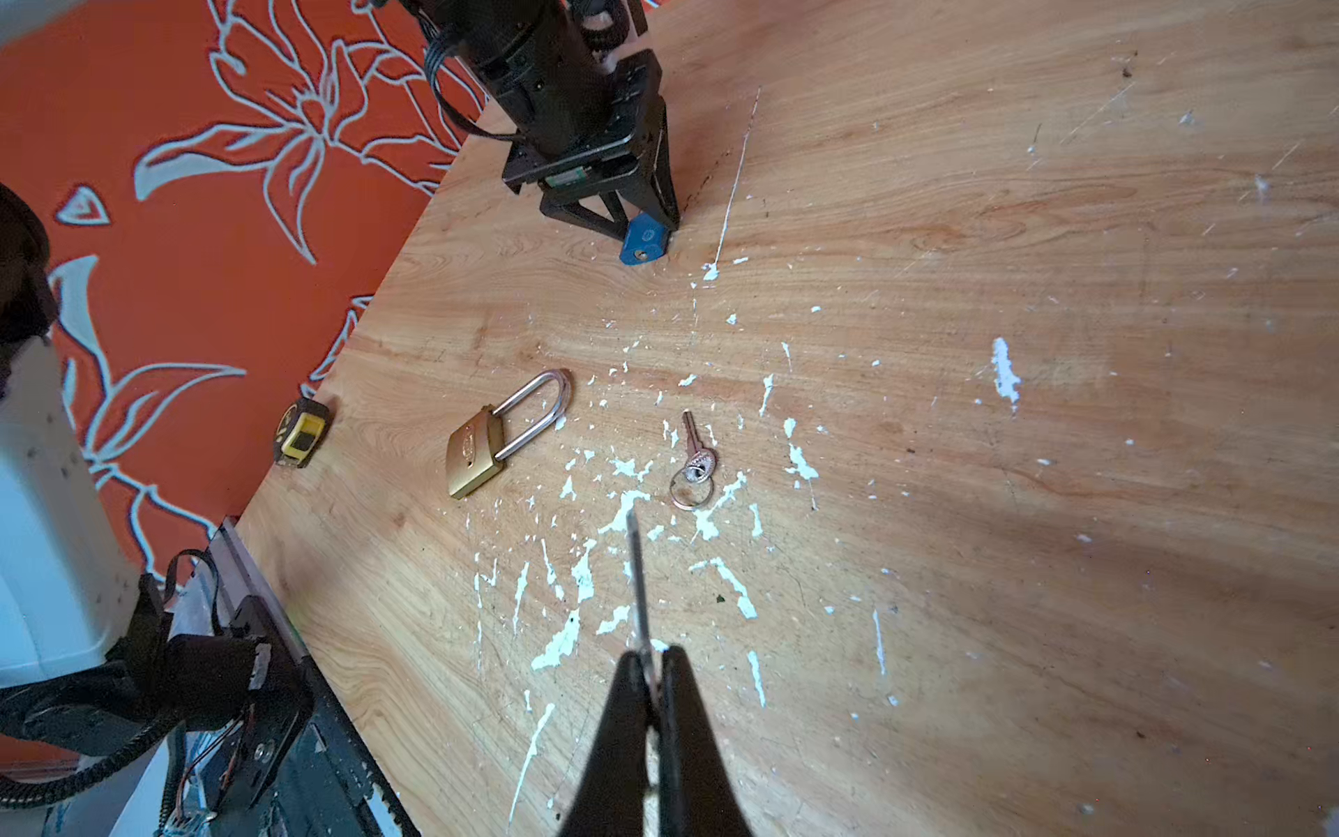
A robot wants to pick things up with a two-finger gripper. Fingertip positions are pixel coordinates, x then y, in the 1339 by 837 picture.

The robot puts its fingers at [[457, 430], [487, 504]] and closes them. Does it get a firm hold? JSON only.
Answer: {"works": true}

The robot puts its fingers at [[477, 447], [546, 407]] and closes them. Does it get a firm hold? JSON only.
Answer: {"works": false, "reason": "too_narrow"}

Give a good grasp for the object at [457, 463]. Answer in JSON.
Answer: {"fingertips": [[506, 392], [515, 468]]}

